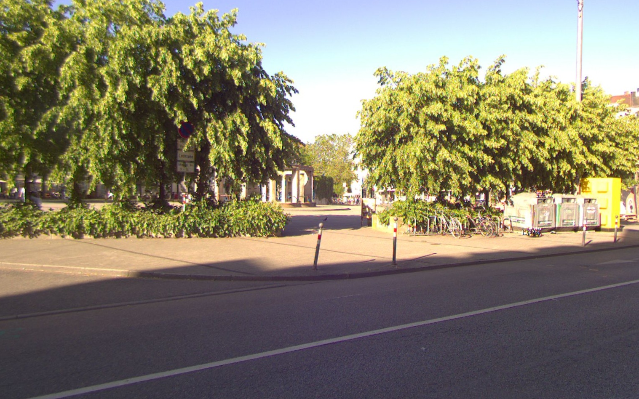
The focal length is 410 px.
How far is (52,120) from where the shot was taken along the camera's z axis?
40.0 ft

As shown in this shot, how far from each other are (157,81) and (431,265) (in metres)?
9.09

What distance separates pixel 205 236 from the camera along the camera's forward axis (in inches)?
528

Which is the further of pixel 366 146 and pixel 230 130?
pixel 366 146

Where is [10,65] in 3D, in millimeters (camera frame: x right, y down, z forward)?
(-8514, -3570, 11766)

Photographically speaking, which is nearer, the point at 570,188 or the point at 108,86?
the point at 108,86

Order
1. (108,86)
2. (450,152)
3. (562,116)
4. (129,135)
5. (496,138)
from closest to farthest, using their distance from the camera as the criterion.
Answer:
(108,86) → (129,135) → (450,152) → (496,138) → (562,116)

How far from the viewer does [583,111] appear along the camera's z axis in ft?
60.4

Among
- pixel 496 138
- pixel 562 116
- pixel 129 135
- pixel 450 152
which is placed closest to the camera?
pixel 129 135

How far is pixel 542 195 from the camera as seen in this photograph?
16803mm

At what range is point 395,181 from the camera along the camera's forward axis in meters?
16.7

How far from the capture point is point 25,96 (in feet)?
39.2

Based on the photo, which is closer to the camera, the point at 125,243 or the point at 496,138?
the point at 125,243

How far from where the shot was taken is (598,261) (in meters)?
9.84

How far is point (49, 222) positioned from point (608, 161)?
23591 millimetres

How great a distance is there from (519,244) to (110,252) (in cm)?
1150

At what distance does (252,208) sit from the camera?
1442 centimetres

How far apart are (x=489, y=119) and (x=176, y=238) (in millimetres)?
12129

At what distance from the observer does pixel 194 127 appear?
43.5ft

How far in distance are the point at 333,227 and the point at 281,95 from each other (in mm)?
5323

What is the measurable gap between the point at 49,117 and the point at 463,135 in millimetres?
13884

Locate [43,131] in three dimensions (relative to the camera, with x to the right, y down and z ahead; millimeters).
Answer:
(-9334, -2229, 14434)

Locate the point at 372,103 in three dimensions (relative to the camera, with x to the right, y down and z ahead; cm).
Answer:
(221, -386, 1717)
